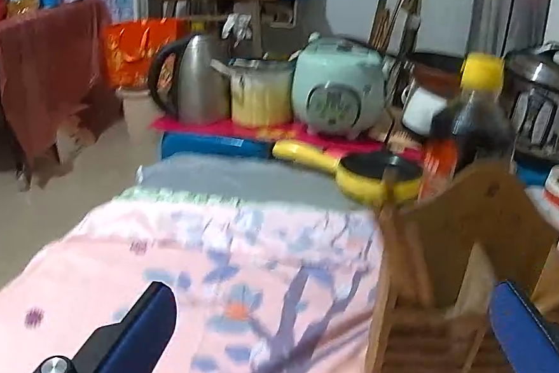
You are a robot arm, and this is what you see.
With pixel columns counted from the left edge, is the centre column minus the slatted wooden utensil holder at pixel (429,358)'s column positive or negative?
Answer: negative
An arrow in the image starts at the kettle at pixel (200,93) and ends at the rice cooker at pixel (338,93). Ignoring vertical movement, which way does it point, left or right?
Answer: right
Does the part of the slatted wooden utensil holder at pixel (429,358) lie within pixel columns 0 to width / 2?
Answer: no
Which is horizontally closer to the image's right edge, the kettle or the rice cooker?
Answer: the rice cooker
